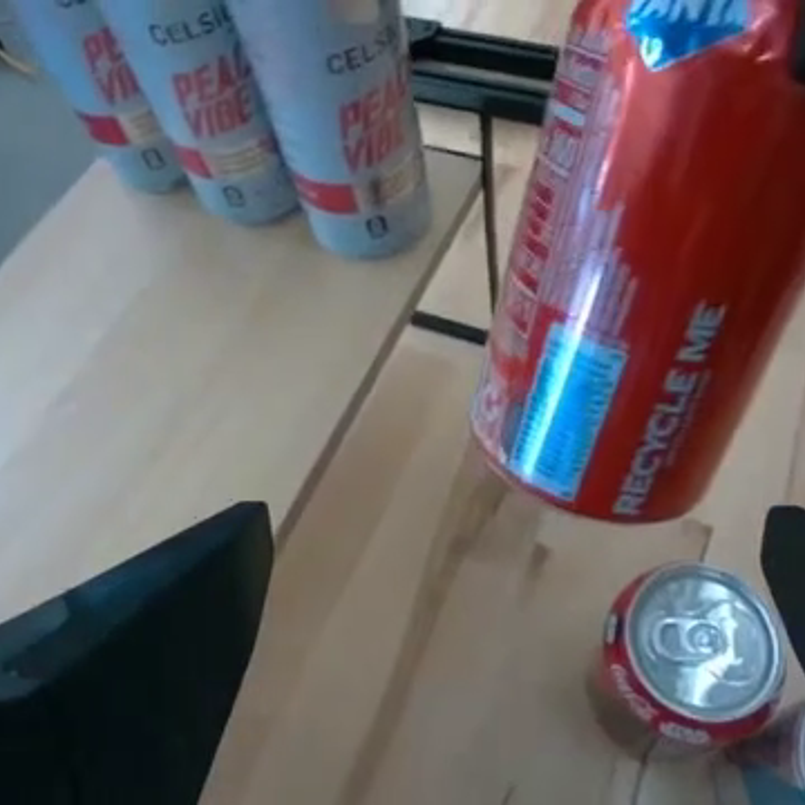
Prompt: Viewed in portrait after a clockwise quarter-turn, does the orange-red aluminium can at [698, 157] lie toward the top or bottom?
Response: bottom

Prompt: Which thirds line could the red can at [687, 671] reach without crossing the centre of the frame: left or right?
Response: right

Prompt: If a sheet slid horizontally across the camera's lens and covered the tall white can at [325, 45] before the orange-red aluminium can at [698, 157], which side did it come in from, right or left?
Response: left

Prompt: Someone directly in front of the camera, looking back at it, wants to face the slim white can at [68, 54]. Should they turn right or left?
Response: right

Prompt: Compared with panning left, does panning the camera right carry more or less chance of the slim white can at [68, 54] blocking the middle of the view?
Response: less

